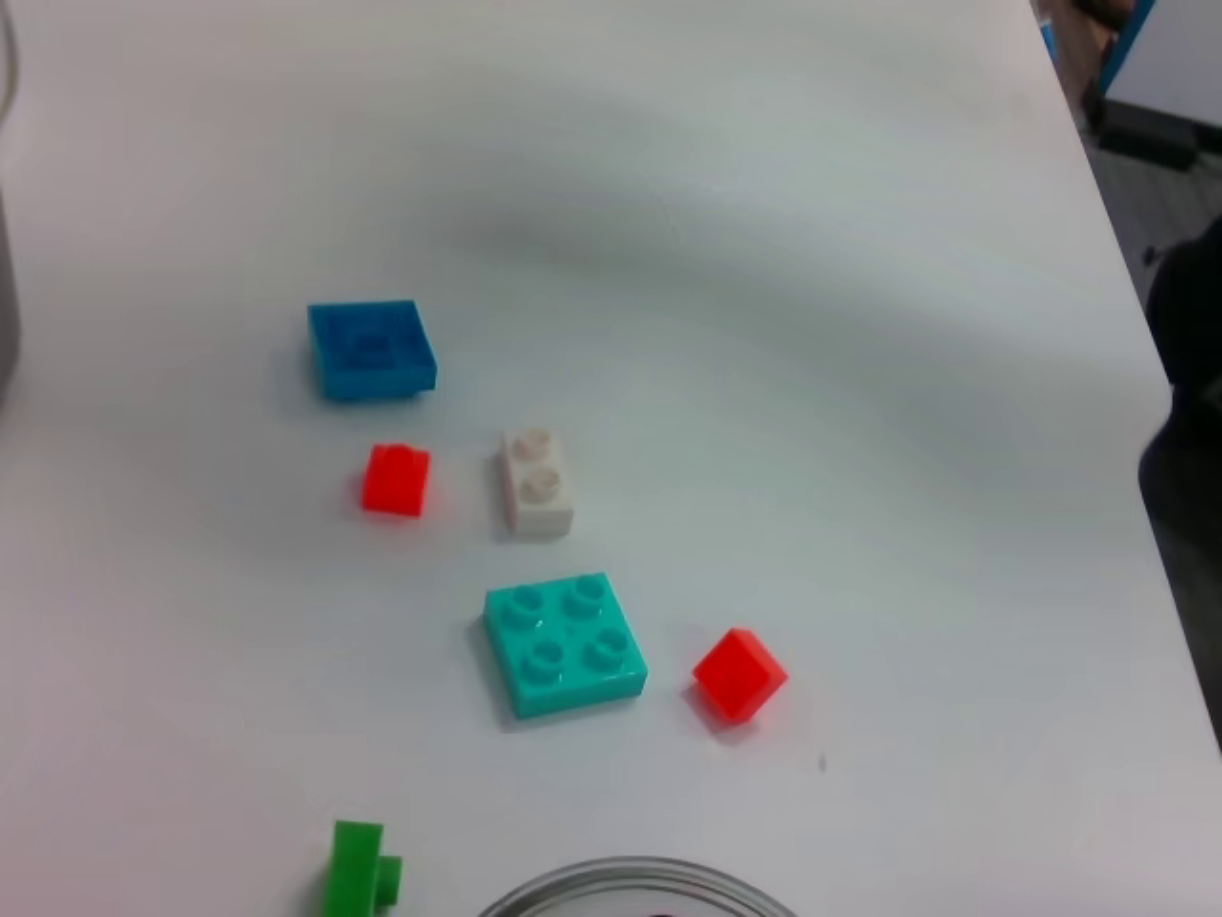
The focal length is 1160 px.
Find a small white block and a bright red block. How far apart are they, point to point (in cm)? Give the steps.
Small white block: at (531, 457), depth ≈ 31.7 cm
Bright red block: at (739, 673), depth ≈ 27.6 cm
Gap in the image plane ≈ 7.3 cm
Depth gap = 31.7 - 27.6 = 4.1 cm
Straight-line distance = sqrt(gap in the image plane^2 + depth gap^2) = sqrt(7.3^2 + 4.1^2) = 8.4 cm
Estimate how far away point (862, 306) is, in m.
0.416
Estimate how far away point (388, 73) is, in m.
0.476
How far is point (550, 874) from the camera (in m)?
0.245
